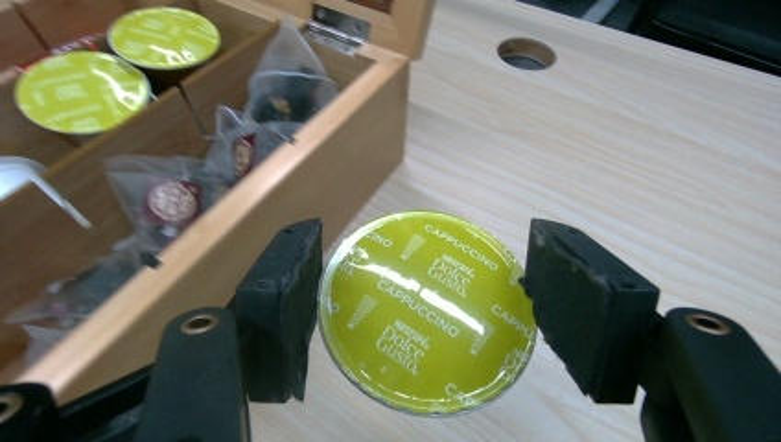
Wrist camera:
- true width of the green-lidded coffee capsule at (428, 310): 4.4cm.
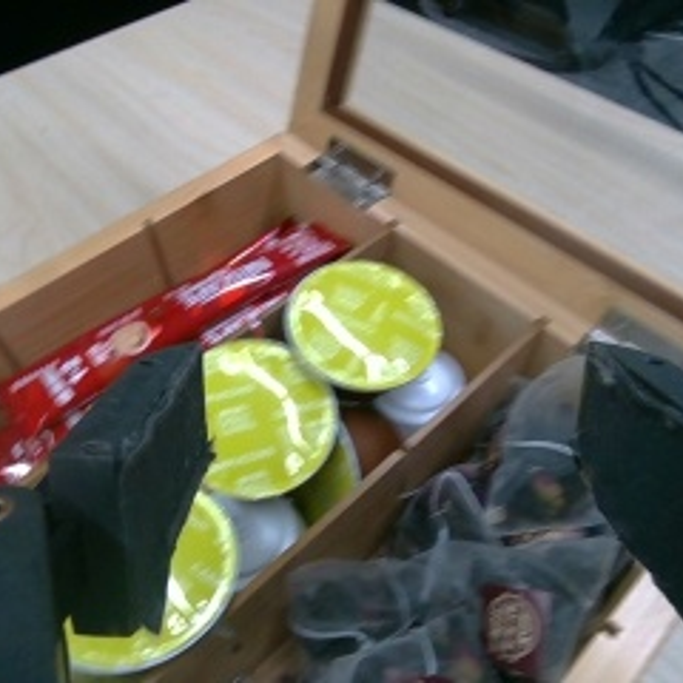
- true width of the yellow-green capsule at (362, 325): 5.4cm.
